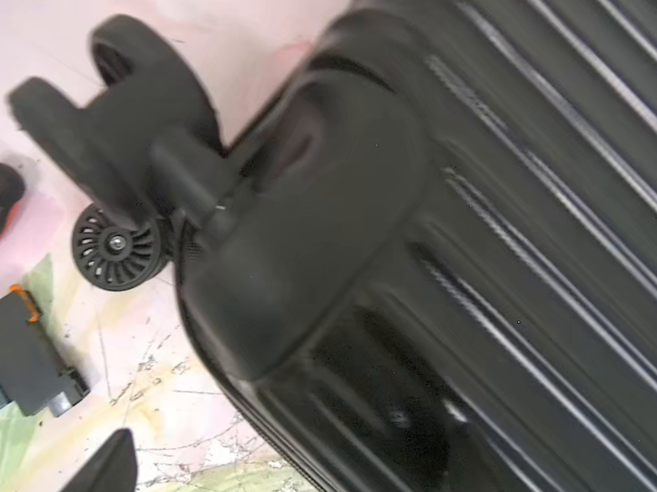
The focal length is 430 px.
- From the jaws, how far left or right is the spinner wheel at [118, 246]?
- Left: 11 cm
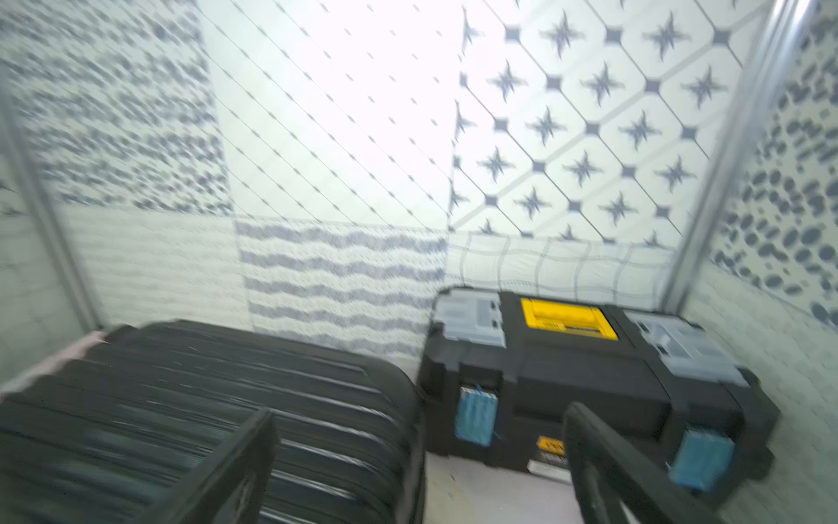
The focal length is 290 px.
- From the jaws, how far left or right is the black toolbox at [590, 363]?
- Right: 20 cm
